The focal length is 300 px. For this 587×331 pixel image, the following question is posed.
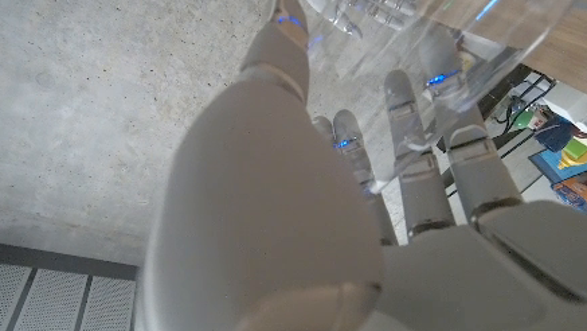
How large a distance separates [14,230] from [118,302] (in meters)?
0.46

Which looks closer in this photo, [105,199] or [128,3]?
[128,3]

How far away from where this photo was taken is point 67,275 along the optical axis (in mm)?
1220

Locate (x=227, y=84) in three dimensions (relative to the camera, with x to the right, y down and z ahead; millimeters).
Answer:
(-234, -264, 1062)

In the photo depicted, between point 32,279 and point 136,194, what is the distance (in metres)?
0.48

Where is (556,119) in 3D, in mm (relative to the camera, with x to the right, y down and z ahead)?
(805, -129, 911)

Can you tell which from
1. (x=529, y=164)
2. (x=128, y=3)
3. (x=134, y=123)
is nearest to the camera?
(x=128, y=3)

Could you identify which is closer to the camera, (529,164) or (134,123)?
(134,123)

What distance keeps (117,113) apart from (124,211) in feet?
1.37

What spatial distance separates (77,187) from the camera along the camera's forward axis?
1.12m

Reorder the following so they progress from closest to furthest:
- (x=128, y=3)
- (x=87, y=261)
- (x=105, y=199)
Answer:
(x=128, y=3)
(x=105, y=199)
(x=87, y=261)

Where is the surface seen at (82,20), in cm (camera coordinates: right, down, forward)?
(-59.8, -37.5, 85.2)

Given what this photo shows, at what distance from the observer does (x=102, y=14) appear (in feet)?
2.81

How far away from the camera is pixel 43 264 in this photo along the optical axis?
1.20 metres

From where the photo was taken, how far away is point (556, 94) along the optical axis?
693 millimetres

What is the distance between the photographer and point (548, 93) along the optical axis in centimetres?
71.5

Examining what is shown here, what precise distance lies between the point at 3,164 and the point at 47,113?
0.25m

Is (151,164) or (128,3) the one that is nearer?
(128,3)

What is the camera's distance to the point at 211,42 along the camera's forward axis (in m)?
0.97

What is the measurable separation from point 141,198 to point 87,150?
263mm

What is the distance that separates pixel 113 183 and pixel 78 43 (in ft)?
1.59

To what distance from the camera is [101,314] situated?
3.888 ft

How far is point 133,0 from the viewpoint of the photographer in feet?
2.82
